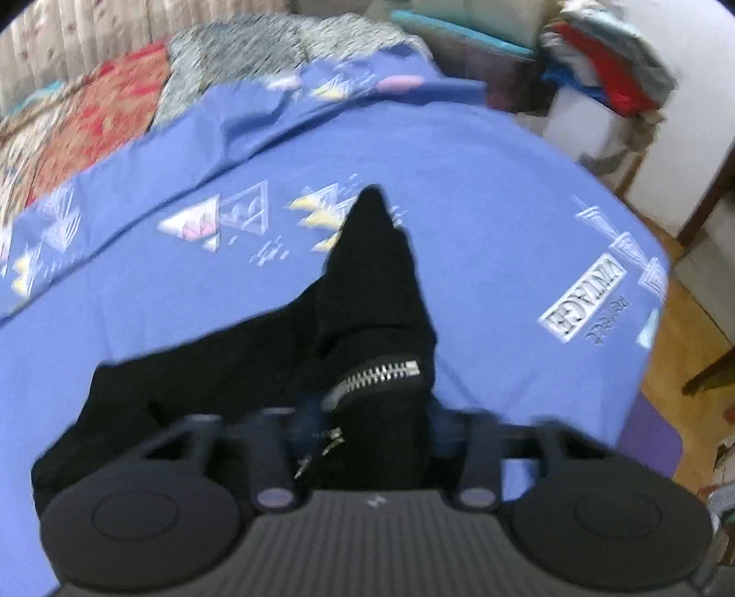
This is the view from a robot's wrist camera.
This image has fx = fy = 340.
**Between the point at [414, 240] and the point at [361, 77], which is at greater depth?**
The point at [361, 77].

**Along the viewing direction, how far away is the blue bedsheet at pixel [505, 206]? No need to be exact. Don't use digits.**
Thirty-eight centimetres.

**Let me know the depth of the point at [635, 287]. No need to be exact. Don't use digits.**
Thirty-three centimetres.

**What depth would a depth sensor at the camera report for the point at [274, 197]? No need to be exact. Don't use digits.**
Thirty-seven centimetres.

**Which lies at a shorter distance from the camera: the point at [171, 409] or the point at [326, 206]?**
The point at [171, 409].

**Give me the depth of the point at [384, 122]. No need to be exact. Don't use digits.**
Forty-seven centimetres.

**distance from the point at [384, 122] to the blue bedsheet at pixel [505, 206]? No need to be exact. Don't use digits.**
Twenty-four centimetres.

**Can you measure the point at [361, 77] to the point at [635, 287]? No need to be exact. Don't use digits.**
Fifty-one centimetres.

